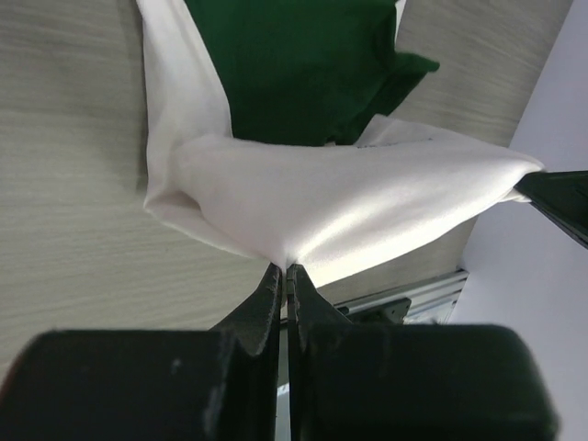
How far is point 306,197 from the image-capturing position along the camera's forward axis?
0.582ft

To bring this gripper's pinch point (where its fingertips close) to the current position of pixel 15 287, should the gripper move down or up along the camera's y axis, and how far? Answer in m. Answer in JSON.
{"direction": "down", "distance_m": 0.029}

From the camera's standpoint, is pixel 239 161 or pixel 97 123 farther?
pixel 97 123

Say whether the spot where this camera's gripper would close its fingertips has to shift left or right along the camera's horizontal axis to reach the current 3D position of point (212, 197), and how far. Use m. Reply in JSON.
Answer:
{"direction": "left", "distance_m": 0.046}

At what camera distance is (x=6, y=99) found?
0.703ft

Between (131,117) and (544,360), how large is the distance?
0.786 metres

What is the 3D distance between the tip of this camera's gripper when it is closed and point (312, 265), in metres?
0.014

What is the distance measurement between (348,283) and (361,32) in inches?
12.63

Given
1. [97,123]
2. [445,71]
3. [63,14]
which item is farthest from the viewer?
[445,71]

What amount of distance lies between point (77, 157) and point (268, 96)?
0.156m

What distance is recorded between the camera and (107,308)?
1.021 feet

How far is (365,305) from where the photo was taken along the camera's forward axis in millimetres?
560

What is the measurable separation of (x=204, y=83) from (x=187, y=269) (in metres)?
0.171

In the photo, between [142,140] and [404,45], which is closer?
[142,140]

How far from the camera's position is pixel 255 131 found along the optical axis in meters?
0.316

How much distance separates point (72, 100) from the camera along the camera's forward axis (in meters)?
0.233

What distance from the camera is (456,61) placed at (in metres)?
0.443

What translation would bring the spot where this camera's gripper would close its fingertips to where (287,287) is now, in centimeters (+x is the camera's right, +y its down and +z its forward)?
(0.1, 0.3, -3.1)

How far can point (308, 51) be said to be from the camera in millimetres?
312

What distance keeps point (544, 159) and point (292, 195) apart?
2.101 feet

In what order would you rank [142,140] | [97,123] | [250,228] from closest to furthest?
[250,228], [97,123], [142,140]

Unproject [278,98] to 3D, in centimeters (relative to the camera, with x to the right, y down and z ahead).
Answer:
(-1.4, -10.9, 31.7)

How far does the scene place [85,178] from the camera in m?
0.258

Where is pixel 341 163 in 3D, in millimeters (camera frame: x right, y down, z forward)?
(26, -32, 200)

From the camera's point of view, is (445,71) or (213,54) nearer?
(213,54)

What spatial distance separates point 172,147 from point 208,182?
0.203ft

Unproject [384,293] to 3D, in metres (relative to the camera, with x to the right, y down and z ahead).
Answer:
(0.146, 0.116, 0.588)
